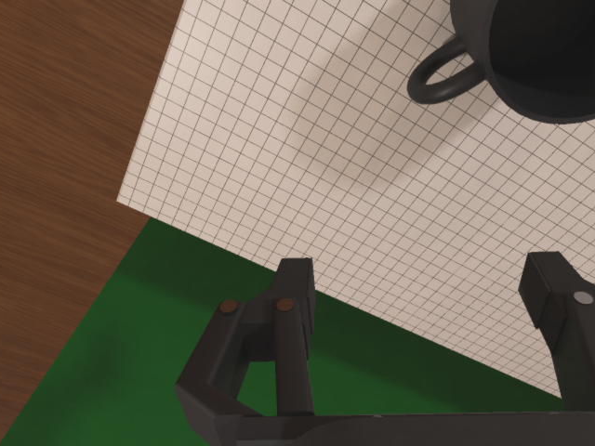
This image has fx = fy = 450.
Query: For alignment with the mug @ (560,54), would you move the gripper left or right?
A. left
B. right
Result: B.
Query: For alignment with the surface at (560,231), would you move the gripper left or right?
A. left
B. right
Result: B.
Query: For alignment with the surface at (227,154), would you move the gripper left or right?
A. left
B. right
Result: A.
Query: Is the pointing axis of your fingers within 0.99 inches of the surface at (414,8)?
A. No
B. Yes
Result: A.
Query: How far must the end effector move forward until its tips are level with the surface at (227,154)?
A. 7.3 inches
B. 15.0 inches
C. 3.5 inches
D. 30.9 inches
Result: A.
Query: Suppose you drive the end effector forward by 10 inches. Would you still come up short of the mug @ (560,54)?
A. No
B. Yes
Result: A.
